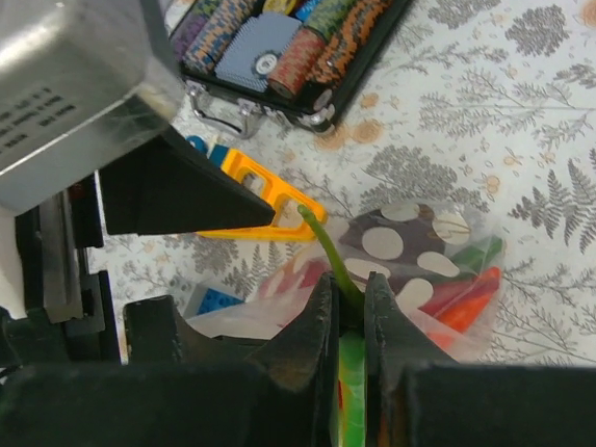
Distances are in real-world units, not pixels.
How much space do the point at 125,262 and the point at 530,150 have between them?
45.4cm

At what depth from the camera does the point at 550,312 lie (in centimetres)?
32.0

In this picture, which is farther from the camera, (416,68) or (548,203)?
(416,68)

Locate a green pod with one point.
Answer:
(328,246)

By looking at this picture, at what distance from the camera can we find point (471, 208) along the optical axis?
37.8cm

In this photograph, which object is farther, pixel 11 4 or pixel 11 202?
pixel 11 202

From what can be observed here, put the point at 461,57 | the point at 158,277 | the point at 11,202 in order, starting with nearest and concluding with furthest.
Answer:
the point at 11,202 < the point at 461,57 < the point at 158,277

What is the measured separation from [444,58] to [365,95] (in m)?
0.090

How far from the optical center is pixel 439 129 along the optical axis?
1.387 feet

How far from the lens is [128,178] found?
0.188 meters

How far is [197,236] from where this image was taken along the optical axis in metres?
0.515

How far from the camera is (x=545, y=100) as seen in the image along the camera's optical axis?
1.260 feet

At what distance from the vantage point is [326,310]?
10.7 cm

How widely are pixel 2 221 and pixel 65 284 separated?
2.0cm

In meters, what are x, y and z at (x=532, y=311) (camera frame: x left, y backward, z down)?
(-0.181, -0.326, 0.068)

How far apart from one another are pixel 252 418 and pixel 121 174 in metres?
0.169

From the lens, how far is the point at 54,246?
0.126 meters

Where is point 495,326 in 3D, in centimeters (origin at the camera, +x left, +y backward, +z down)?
(-15.5, -33.4, 8.1)
